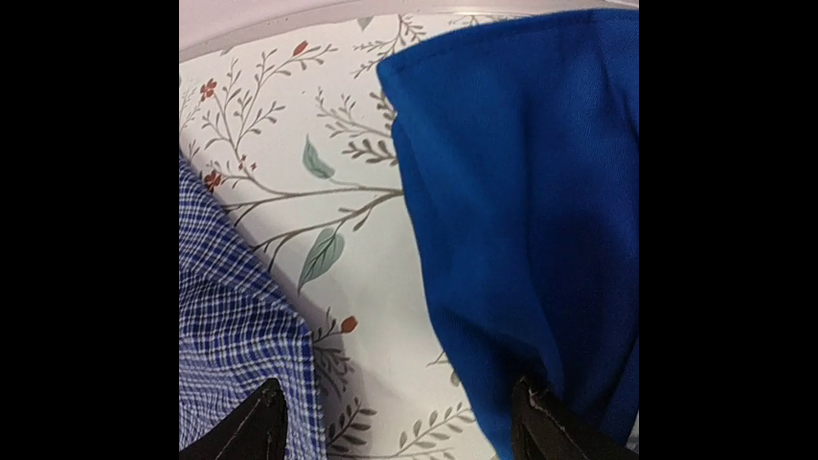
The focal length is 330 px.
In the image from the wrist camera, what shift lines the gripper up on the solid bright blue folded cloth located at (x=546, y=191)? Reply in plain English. Shift 2.1 inches to the right and 2.1 inches up.
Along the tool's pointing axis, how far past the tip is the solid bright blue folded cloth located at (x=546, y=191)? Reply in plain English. 1.6 inches from the fingertips.
